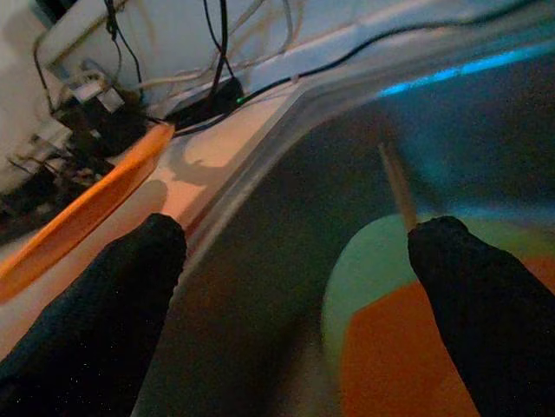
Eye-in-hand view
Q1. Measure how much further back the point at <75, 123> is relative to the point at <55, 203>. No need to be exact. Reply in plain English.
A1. 130 millimeters behind.

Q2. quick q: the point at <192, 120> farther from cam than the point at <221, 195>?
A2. Yes.

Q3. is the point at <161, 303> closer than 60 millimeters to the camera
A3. No.

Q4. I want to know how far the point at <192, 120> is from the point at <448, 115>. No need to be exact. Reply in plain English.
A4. About 383 millimeters, straight-line.

